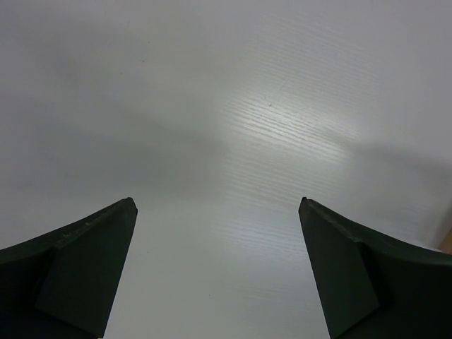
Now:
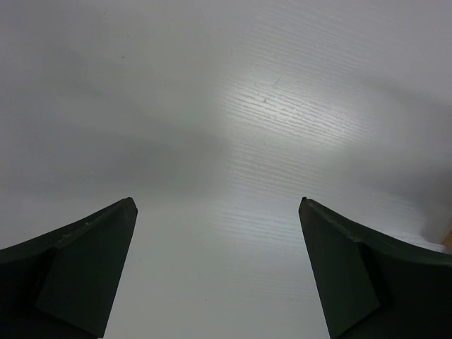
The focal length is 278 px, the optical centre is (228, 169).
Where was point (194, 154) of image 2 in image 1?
[202, 152]
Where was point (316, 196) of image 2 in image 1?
[316, 199]
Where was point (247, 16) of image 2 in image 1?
[255, 27]
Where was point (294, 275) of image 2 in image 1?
[295, 276]
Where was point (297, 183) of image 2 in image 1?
[299, 184]
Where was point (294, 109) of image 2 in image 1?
[297, 113]
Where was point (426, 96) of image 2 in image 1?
[422, 104]
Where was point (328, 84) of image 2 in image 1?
[329, 91]
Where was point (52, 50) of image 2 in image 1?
[77, 53]
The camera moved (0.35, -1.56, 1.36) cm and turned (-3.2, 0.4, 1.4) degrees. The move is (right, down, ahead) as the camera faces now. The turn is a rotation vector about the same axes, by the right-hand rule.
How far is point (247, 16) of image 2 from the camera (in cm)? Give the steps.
In image 1: (255, 27)
Lens distortion: small
Corrected for the turn = (255, 27) rotated by (3.2, -0.4, -1.4) degrees = (250, 6)
Disparity in y = 6 - 16 = -10 px
Pixels from centre = 6 - 169 = -163 px
Depth = (focal length * move down - pixels from centre * move ahead) / disparity = (278 * (-1.56) - (-163) * 1.36) / (-10) = (-433.68 - (-221.68)) / (-10) = -212 / (-10) = 21.2 cm
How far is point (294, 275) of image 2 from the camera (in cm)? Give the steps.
In image 1: (295, 276)
Lens distortion: small
Corrected for the turn = (295, 276) rotated by (3.2, -0.4, -1.4) degrees = (294, 257)
Disparity in y = 257 - 275 = -18 px
Pixels from centre = 257 - 169 = 88 px
Depth = (focal length * move down - pixels from centre * move ahead) / disparity = (278 * (-1.56) - 88 * 1.36) / (-18) = (-433.68 - 119.68) / (-18) = -553.36 / (-18) = 30.7 cm
